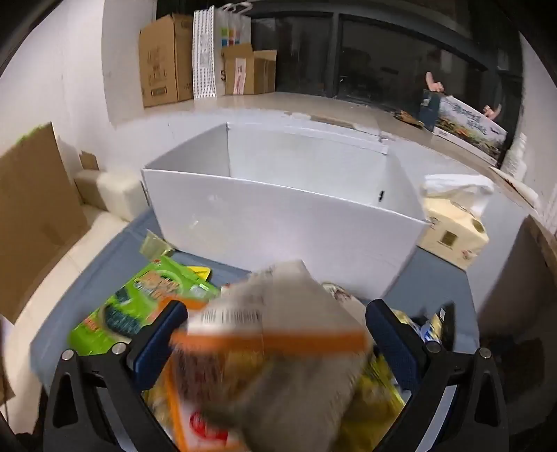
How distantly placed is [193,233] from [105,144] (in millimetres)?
861

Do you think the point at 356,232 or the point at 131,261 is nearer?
the point at 356,232

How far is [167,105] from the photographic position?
2.030 feet

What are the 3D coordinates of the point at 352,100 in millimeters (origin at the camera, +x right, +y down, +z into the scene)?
(319, -551, 776)

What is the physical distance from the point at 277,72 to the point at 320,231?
94.8cm

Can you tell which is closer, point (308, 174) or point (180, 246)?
point (180, 246)

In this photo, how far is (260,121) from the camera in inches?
16.79

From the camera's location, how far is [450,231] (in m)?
0.242

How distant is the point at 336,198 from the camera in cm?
16.2

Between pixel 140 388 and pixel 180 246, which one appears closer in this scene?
pixel 140 388

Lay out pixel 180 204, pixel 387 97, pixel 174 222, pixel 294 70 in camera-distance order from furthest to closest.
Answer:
pixel 294 70, pixel 387 97, pixel 174 222, pixel 180 204

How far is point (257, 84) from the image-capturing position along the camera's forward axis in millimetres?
684

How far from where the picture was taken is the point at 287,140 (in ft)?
1.123

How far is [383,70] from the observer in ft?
2.097

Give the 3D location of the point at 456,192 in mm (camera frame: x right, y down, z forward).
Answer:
(263, -55, 234)

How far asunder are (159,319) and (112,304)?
0.108 m

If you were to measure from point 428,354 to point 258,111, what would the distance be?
47.9 centimetres

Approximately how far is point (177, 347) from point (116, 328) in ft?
0.330

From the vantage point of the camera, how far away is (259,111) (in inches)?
16.41

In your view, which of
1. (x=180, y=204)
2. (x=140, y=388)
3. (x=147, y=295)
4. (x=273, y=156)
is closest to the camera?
(x=140, y=388)

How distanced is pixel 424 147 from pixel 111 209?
110.8 cm

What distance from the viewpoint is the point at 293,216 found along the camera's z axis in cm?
18.3

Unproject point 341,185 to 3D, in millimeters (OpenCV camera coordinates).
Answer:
(110, -72, 362)
